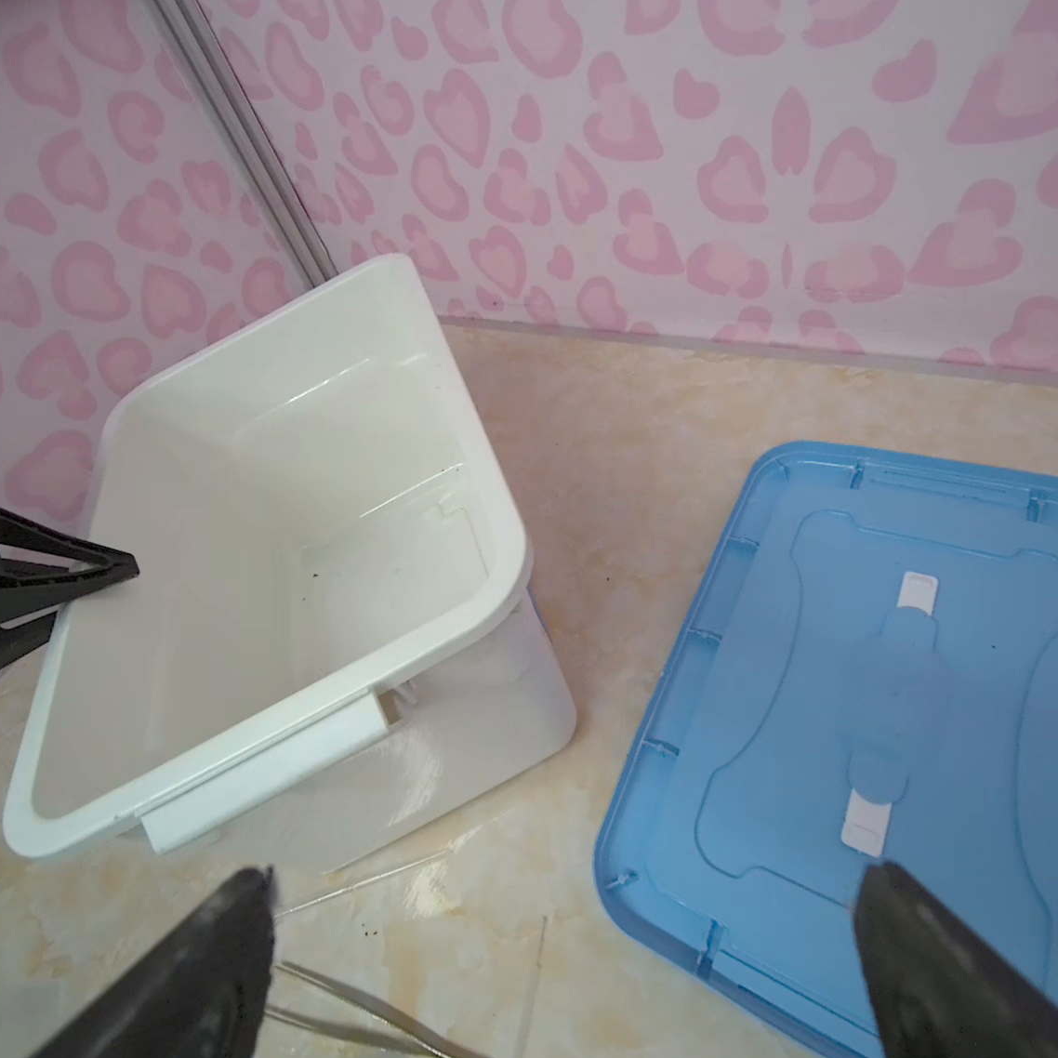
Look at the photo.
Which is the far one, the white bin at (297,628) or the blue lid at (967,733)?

The white bin

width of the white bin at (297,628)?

23.9 centimetres

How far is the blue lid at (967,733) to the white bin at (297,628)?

44.8 centimetres

